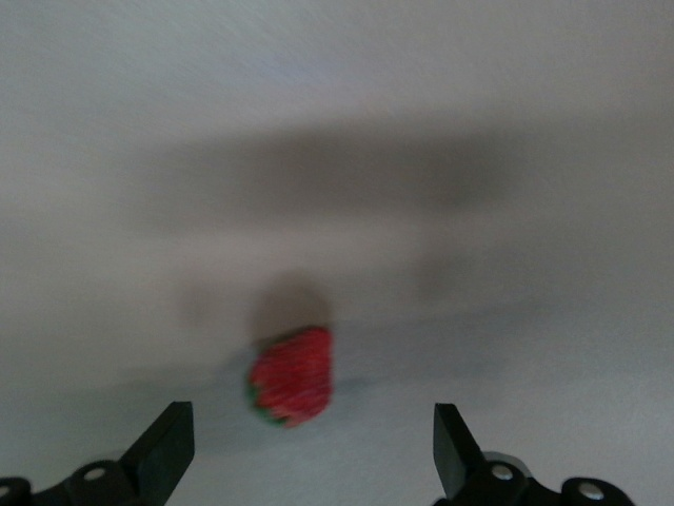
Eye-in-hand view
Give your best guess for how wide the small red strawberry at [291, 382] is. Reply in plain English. A gripper closing on the small red strawberry at [291, 382] needs an opening of about 3.1 cm.
